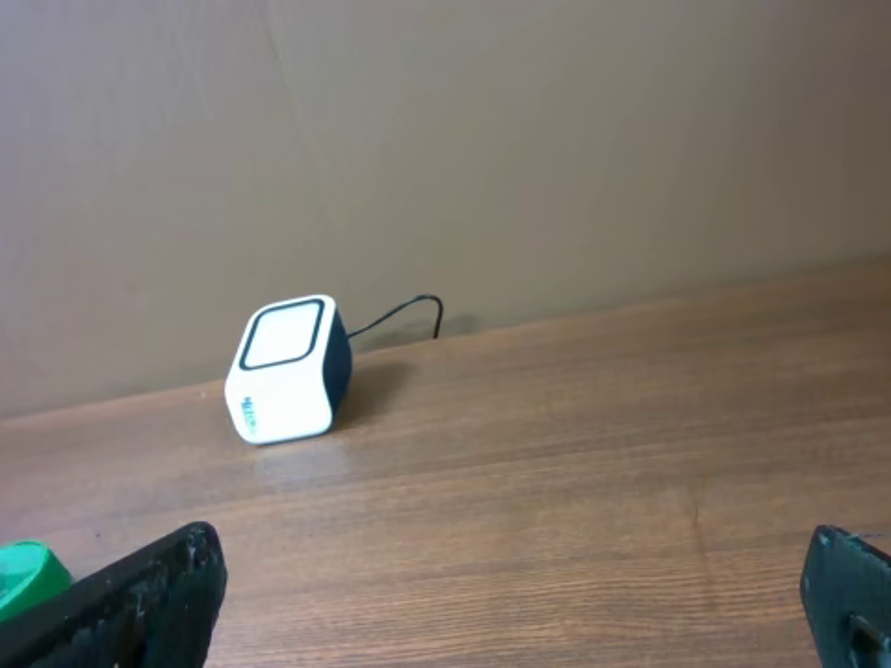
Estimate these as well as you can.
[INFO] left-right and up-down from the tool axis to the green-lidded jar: 0.24 m to the left and 0.16 m down
